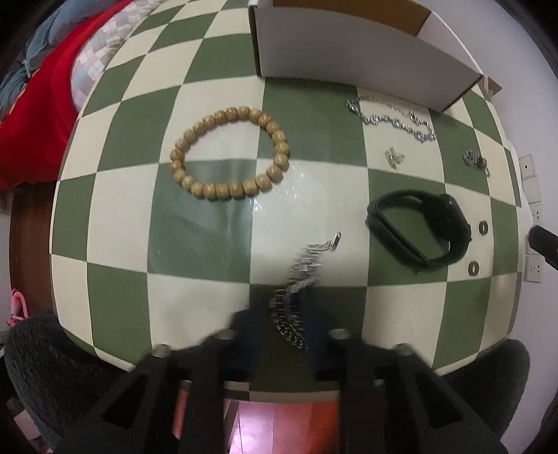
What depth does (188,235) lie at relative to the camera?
13.2 cm

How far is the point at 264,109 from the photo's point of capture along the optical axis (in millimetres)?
138

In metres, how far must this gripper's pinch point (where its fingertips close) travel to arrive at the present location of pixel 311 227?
0.04

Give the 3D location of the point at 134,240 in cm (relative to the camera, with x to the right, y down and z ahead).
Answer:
(-10.8, 0.2, 13.1)

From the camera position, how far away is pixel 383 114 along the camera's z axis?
13.9 centimetres

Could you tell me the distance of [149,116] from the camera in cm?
13.8

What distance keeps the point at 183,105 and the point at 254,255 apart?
13.5cm

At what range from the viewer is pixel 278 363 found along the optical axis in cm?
12.7

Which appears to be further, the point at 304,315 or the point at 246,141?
the point at 246,141

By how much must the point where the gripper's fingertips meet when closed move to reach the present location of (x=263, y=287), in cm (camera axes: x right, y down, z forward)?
(-1.1, -0.3, 0.0)

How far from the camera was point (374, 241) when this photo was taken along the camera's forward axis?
13.3cm

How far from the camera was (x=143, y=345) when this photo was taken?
126 mm

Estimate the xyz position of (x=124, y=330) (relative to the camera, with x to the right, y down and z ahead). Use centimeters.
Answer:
(-12.6, 7.5, 12.6)

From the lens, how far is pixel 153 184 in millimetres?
134

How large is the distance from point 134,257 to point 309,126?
0.521 feet

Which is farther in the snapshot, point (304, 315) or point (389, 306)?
point (389, 306)

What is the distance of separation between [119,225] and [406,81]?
0.851ft

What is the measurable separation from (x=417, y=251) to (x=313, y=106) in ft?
0.42

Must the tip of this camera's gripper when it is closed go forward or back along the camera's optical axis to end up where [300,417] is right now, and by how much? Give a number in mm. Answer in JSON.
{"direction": "forward", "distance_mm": 396}

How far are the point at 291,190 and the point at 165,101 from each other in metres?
0.14

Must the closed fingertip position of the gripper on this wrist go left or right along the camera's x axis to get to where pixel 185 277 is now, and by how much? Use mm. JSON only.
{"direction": "left", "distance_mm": 63}

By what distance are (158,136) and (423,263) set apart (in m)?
0.22

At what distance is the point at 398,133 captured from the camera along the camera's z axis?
13.8 centimetres

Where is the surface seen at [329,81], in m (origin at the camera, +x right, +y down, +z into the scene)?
(0.041, -0.129, 0.140)
